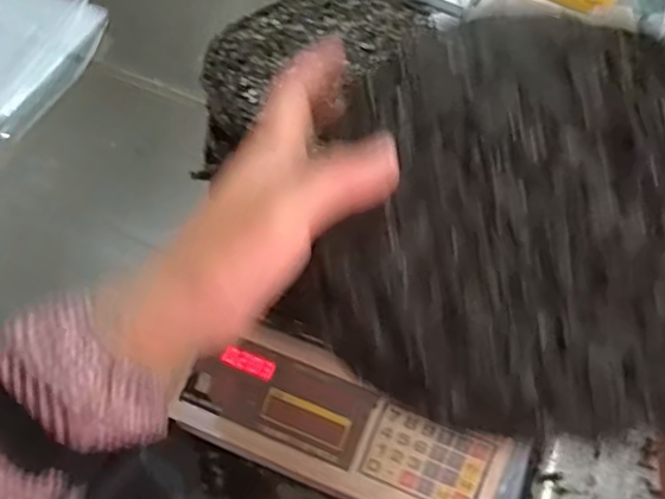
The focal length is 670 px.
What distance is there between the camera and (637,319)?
292mm

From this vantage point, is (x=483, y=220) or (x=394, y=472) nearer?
(x=483, y=220)

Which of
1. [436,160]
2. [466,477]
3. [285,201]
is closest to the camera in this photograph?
[285,201]

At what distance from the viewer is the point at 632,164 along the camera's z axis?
315mm

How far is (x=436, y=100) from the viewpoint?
1.053 feet

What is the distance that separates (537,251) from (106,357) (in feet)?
0.62

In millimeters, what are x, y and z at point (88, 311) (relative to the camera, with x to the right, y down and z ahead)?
(-104, 27, 282)

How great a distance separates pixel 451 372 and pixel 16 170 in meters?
0.99

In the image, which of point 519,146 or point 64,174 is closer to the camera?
point 519,146

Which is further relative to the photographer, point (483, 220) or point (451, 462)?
point (451, 462)

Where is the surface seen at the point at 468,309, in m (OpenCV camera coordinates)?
(0.057, 0.026, 0.289)

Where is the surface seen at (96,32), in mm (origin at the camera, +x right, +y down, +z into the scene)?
(-450, -412, 1271)

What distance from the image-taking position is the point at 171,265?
285 mm

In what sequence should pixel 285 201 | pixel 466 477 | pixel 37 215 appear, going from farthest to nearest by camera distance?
pixel 37 215 > pixel 466 477 > pixel 285 201

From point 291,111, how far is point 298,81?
0.060ft

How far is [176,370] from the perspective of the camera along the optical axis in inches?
11.84

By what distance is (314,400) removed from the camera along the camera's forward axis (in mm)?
648

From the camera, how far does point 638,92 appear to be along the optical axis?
0.32 m

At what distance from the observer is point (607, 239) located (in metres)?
0.30

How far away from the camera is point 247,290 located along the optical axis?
0.939ft

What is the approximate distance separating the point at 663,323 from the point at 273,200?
0.566ft
